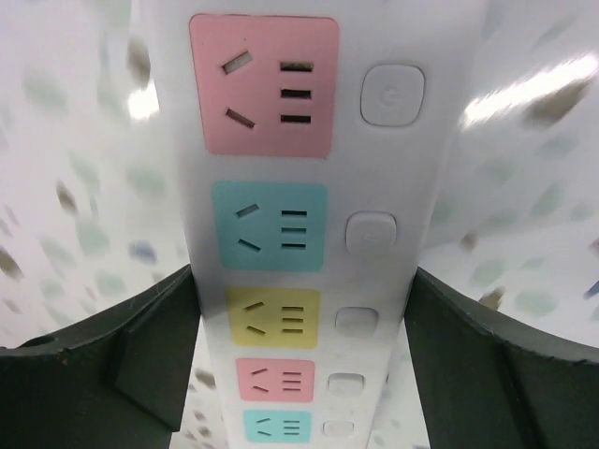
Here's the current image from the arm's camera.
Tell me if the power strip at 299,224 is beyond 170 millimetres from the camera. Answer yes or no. no
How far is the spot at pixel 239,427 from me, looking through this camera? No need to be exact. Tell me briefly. 182 millimetres or so.
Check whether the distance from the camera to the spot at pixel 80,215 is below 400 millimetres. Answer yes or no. yes
